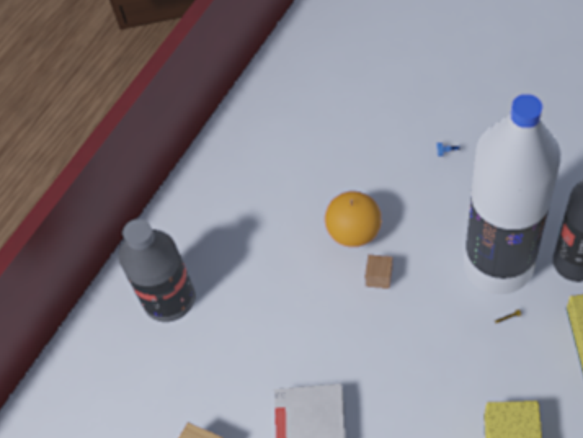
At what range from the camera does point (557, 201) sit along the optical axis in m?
1.221

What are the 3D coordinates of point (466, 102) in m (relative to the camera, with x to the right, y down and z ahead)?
(0.238, -0.160, 1.317)

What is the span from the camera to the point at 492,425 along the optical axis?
3.397 ft

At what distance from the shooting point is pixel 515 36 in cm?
137.0

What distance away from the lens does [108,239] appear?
4.063 ft

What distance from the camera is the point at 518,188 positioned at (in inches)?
37.94

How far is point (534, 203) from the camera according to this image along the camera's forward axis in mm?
991

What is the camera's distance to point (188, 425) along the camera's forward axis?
1068 mm

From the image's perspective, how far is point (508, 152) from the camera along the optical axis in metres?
0.949

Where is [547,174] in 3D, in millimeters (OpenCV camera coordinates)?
(258, -46, 962)

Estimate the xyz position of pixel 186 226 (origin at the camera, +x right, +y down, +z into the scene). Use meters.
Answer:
(-0.129, 0.010, 1.255)

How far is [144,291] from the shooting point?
3.677 ft

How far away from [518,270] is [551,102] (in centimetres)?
30.4
